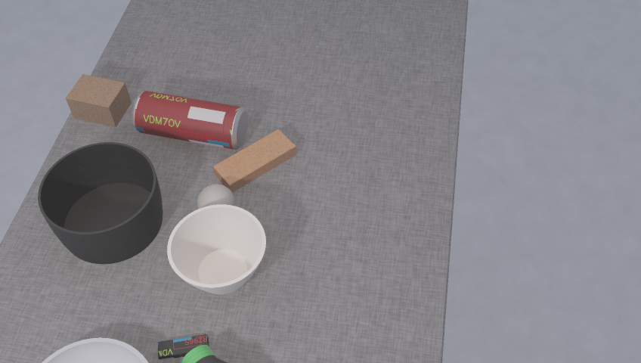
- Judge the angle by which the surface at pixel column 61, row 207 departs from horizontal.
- 82°
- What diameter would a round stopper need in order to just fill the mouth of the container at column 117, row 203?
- 120 mm
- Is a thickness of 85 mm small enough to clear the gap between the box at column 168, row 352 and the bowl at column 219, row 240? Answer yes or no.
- no
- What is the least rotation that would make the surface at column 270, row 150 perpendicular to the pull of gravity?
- 0°
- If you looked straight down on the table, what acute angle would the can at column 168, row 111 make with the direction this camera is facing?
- 75°
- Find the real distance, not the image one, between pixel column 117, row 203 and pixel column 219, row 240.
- 141 mm
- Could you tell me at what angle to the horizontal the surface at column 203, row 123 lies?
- 44°
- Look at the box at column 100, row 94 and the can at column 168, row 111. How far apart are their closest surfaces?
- 33 mm
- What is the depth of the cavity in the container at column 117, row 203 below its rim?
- 65 mm
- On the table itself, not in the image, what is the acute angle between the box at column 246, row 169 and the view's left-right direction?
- 38°
